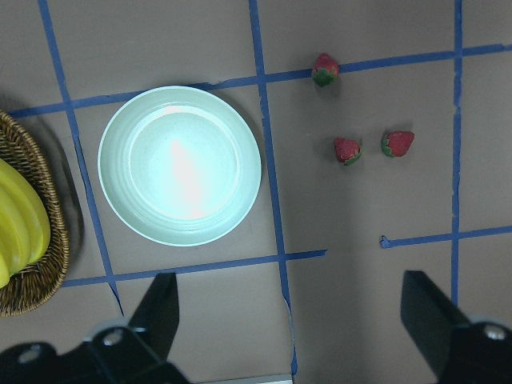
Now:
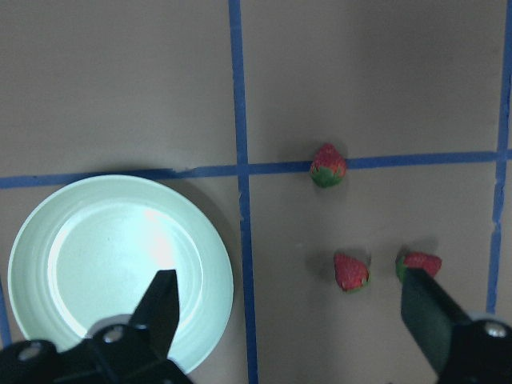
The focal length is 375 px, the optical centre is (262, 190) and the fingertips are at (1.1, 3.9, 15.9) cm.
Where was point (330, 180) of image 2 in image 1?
[327, 77]
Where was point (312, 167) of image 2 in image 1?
[313, 70]
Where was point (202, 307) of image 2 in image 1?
[238, 185]
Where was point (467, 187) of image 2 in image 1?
[433, 80]
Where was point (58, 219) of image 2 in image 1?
[128, 125]
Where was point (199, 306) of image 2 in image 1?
[236, 184]
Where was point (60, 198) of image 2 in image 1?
[129, 108]
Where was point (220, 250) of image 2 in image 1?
[250, 140]
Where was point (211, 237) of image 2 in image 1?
[242, 129]
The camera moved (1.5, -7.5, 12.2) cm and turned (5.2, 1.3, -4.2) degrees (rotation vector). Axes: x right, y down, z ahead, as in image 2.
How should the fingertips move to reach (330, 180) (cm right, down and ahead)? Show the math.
Same point in image 1: (327, 77)
Lens distortion: small
With the camera's turn undone = (327, 77) rotated by (-5.2, -1.3, 4.2) degrees = (324, 118)
Parallax in y = 118 - 180 = -62 px
Pixels from centre = 118 - 190 = -72 px
Depth = (focal length * move down - pixels from centre * move ahead) / parallax = (375 * (-7.5) - (-72) * 12.2) / (-62) = (-2812.5 - (-878.4)) / (-62) = -1934.1 / (-62) = 31.2 cm
Right of the camera = (x - centre x) * depth / focal length = (330 - 262) * 31.2 / 375 = 5.7 cm
Down from the camera = (y - centre y) * depth / focal length = (180 - 190) * 31.2 / 375 = -0.8 cm
Offset = (right, down, depth) - fingertips = (5.7, -0.8, 31.2) - (1.1, 3.9, 15.9) = (4.6, -4.7, 15.3) cm
Would the fingertips close on that exact spot? no
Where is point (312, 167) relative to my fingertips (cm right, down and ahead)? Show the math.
Same point in image 1: (313, 70)
Lens distortion: small
With the camera's turn undone = (313, 70) rotated by (-5.2, -1.3, 4.2) degrees = (310, 110)
Parallax in y = 110 - 167 = -57 px
Pixels from centre = 110 - 190 = -80 px
Depth = (focal length * move down - pixels from centre * move ahead) / parallax = (375 * (-7.5) - (-80) * 12.2) / (-57) = (-2812.5 - (-976)) / (-57) = -1836.5 / (-57) = 32.2 cm
Right of the camera = (x - centre x) * depth / focal length = (312 - 262) * 32.2 / 375 = 4.3 cm
Down from the camera = (y - centre y) * depth / focal length = (167 - 190) * 32.2 / 375 = -2.0 cm
Offset = (right, down, depth) - fingertips = (4.3, -2.0, 32.2) - (1.1, 3.9, 15.9) = (3.2, -5.9, 16.3) cm
Would the fingertips close on that exact spot? no
